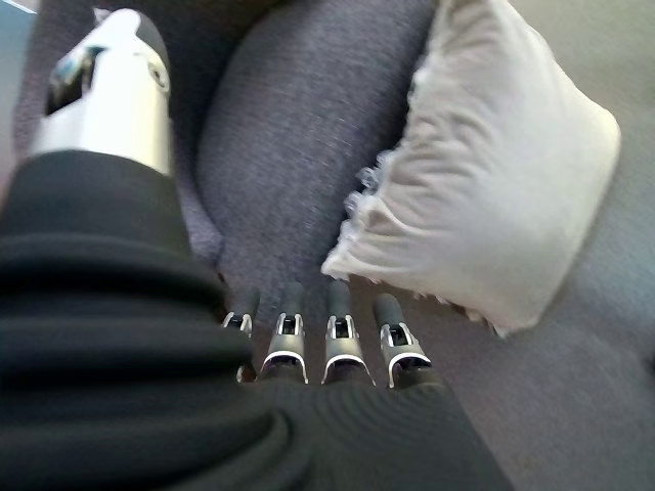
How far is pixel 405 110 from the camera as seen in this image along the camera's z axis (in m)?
0.467

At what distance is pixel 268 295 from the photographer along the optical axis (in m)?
0.489

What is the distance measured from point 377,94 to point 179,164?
1.737 feet

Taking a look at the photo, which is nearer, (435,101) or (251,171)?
(435,101)

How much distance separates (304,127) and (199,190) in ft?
1.127

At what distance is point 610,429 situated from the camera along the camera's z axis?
0.490 m

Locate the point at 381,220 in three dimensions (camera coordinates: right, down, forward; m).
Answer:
(0.100, -0.006, 0.417)

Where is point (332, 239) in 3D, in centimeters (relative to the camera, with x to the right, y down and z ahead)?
(4.2, 2.3, 48.6)

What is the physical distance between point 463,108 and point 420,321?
1.634ft

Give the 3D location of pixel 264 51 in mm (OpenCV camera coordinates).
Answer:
(-83, -358, 671)

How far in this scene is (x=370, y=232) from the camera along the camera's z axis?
0.428 m

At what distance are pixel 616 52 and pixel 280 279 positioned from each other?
2.453 feet

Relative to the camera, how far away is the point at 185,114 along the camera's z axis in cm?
85.1

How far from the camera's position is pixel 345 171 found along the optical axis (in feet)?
1.522

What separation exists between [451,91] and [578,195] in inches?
9.47

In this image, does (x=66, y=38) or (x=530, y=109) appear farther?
(x=66, y=38)

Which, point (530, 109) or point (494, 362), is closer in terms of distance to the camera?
point (530, 109)

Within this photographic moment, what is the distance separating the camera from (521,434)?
1.841ft

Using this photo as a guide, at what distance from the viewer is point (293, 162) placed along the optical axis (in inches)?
19.82

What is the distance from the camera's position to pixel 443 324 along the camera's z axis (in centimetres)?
69.2

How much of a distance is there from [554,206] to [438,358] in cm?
39.7
